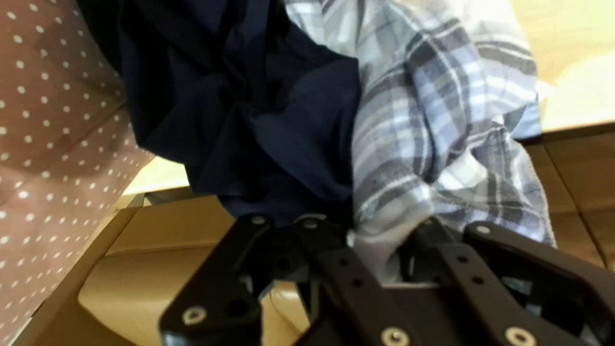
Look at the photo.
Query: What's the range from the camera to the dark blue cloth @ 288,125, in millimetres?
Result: Close to 178 mm.
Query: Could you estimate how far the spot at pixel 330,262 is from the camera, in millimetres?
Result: Close to 96 mm.
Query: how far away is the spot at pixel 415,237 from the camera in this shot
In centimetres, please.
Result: It's roughly 12.3 cm from the lens.
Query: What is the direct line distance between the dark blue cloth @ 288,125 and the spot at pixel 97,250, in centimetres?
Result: About 113.3 cm.
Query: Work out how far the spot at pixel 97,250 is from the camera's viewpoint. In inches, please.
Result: Around 42.5 in.
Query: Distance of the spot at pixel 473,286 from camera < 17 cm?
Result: Yes
